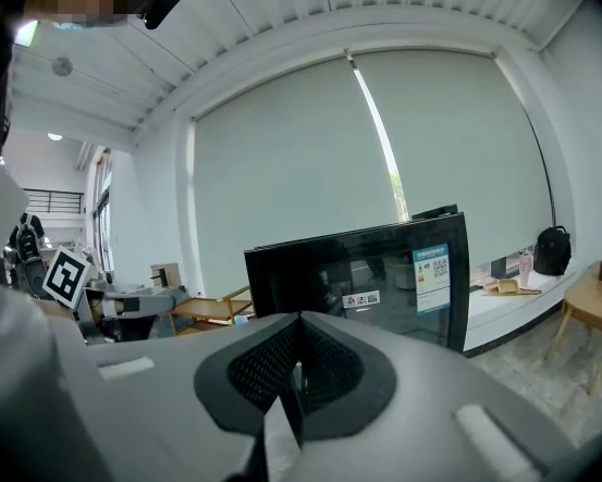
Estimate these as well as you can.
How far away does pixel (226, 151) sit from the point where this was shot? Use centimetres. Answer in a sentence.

Looking through the camera, pixel (226, 151) is about 123.1 cm away.

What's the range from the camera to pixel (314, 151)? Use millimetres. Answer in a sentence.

The distance from the camera to pixel (314, 151) is 1047 mm.

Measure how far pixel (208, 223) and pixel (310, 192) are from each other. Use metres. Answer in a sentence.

From pixel (208, 223) to pixel (310, 192) it is 0.914 m.

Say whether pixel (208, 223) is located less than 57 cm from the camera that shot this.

No.

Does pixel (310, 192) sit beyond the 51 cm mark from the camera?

Yes.

